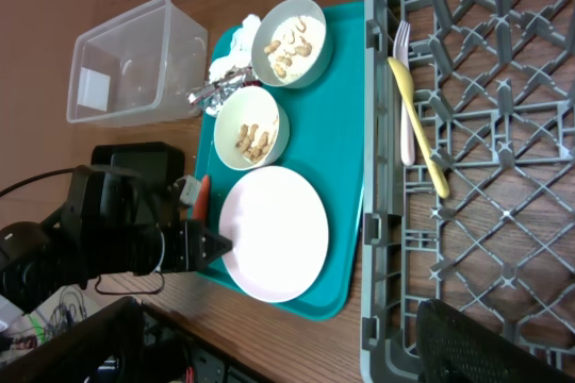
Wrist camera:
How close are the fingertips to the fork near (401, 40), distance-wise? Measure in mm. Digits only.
373
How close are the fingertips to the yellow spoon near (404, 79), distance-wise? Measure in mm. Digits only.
324
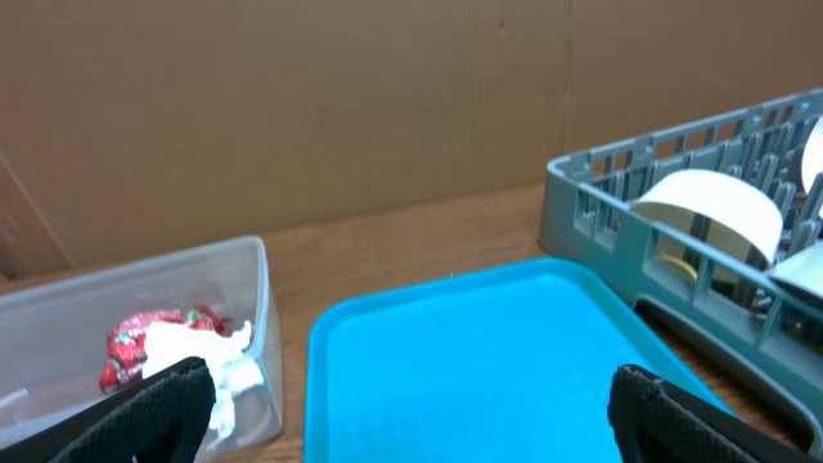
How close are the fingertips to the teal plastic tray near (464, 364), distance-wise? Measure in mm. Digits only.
296
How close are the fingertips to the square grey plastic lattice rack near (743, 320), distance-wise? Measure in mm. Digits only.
323
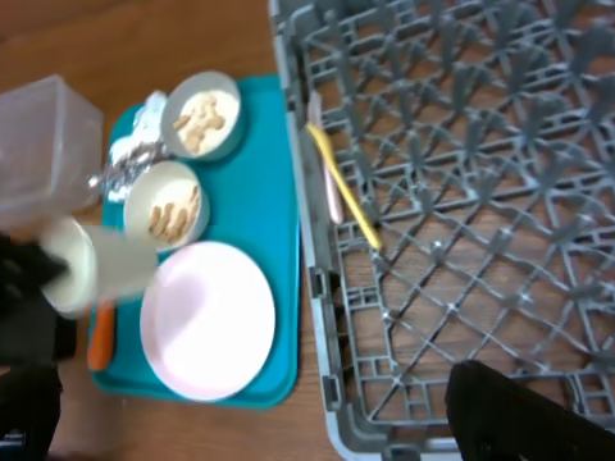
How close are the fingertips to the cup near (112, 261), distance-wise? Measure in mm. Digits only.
276
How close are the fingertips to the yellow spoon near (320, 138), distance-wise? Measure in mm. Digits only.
381
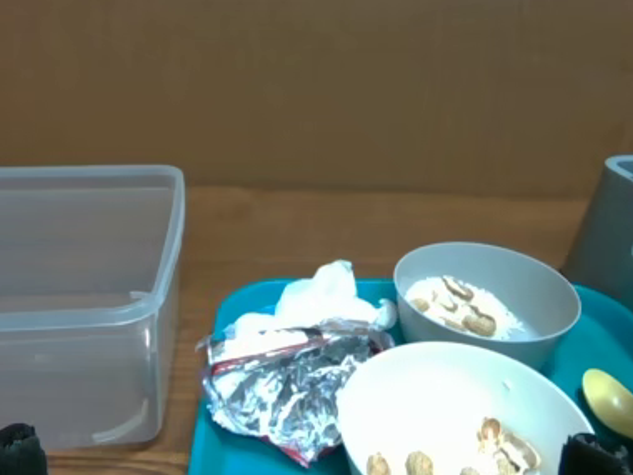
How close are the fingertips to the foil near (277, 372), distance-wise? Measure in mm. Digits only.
215
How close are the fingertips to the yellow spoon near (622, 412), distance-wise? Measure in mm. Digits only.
289
